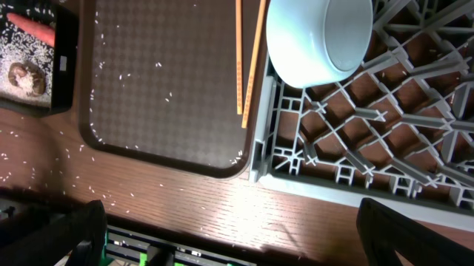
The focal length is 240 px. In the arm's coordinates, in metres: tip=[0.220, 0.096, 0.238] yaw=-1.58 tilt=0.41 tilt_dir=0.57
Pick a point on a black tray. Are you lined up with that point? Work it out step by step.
Black tray: pixel (175, 33)
Going straight down, the gripper lands at: (276, 143)
Error right in the picture ≈ -0.150 m
Error up in the picture ≈ 0.156 m
Picture right, in the arm's axes = (cos(yaw), sin(yaw)) = (cos(-1.58), sin(-1.58)) = (-0.009, -1.000)
Picture up, in the arm's axes = (-sin(yaw), cos(yaw)) = (1.000, -0.009)
Move = error right * picture right + error up * picture up = -0.150 * (-0.009, -1.000) + 0.156 * (1.000, -0.009) = (0.157, 0.149) m
New position = tip + move = (0.220, 0.096) + (0.157, 0.149) = (0.377, 0.245) m
Distance to move = sqrt(0.157^2 + 0.149^2) = 0.216 m
Lined up (within 0.02 m)? 0.216 >= 0.02, so no
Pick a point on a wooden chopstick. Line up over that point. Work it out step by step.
Wooden chopstick: pixel (259, 32)
Going straight down, the gripper lands at: (276, 143)
Error right in the picture ≈ -0.026 m
Error up in the picture ≈ 0.147 m
Picture right, in the arm's axes = (cos(yaw), sin(yaw)) = (cos(-1.58), sin(-1.58)) = (-0.009, -1.000)
Picture up, in the arm's axes = (-sin(yaw), cos(yaw)) = (1.000, -0.009)
Move = error right * picture right + error up * picture up = -0.026 * (-0.009, -1.000) + 0.147 * (1.000, -0.009) = (0.147, 0.025) m
New position = tip + move = (0.220, 0.096) + (0.147, 0.025) = (0.367, 0.121) m
Distance to move = sqrt(0.147^2 + 0.025^2) = 0.149 m
Lined up already (within 0.02 m)? 0.149 >= 0.02, so no
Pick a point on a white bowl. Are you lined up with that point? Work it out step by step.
White bowl: pixel (318, 29)
Going straight down, the gripper lands at: (276, 143)
Error right in the picture ≈ 0.039 m
Error up in the picture ≈ 0.110 m
Picture right, in the arm's axes = (cos(yaw), sin(yaw)) = (cos(-1.58), sin(-1.58)) = (-0.009, -1.000)
Picture up, in the arm's axes = (-sin(yaw), cos(yaw)) = (1.000, -0.009)
Move = error right * picture right + error up * picture up = 0.039 * (-0.009, -1.000) + 0.110 * (1.000, -0.009) = (0.110, -0.040) m
New position = tip + move = (0.220, 0.096) + (0.110, -0.040) = (0.330, 0.056) m
Distance to move = sqrt(0.110^2 + (-0.040)^2) = 0.117 m
Lined up (within 0.02 m)? 0.117 >= 0.02, so no
